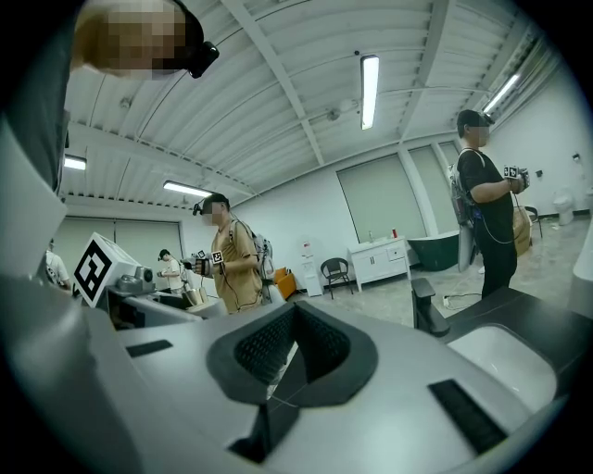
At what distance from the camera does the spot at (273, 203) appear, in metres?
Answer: Approximately 3.376 metres.
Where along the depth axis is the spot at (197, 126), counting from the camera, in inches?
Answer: Looks like 51.1 inches.
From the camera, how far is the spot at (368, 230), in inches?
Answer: About 110.1 inches from the camera.
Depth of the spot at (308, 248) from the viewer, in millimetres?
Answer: The spot at (308, 248) sits about 2836 millimetres away.
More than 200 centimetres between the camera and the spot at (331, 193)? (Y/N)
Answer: Y
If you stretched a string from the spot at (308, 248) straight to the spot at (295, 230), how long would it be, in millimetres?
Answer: Around 602 millimetres, point to point.
